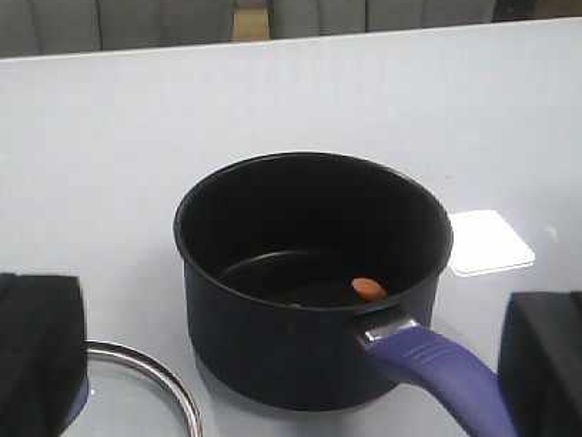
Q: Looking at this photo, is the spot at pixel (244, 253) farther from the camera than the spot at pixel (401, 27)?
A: no
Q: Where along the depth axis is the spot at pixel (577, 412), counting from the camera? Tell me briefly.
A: Roughly 3.4 in.
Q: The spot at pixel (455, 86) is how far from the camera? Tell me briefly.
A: Around 32.2 in.
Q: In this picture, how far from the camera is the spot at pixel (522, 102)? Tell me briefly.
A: About 31.0 in from the camera.
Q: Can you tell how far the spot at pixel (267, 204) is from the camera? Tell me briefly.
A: 20.2 in or so.
